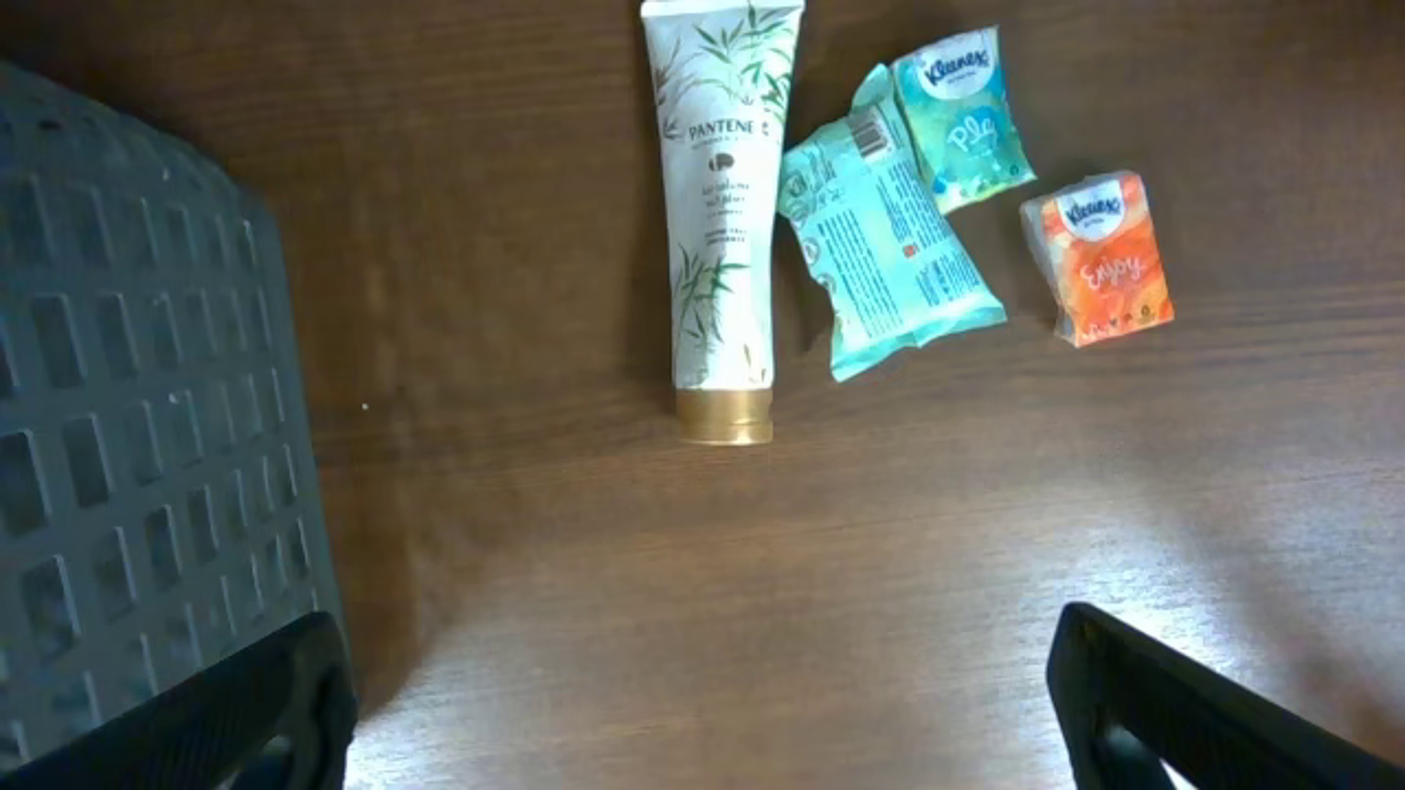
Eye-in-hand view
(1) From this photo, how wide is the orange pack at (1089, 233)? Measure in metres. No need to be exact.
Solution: About 0.05 metres.
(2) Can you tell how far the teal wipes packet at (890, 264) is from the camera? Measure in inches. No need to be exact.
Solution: About 13 inches.
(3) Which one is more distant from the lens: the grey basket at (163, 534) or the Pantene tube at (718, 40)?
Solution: The Pantene tube is further.
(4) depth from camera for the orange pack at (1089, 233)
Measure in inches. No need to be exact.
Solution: The orange pack at (1089, 233) sits about 13 inches away.
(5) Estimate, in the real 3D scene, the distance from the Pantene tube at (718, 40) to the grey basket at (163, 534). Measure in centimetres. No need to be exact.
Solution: Roughly 30 centimetres in a straight line.
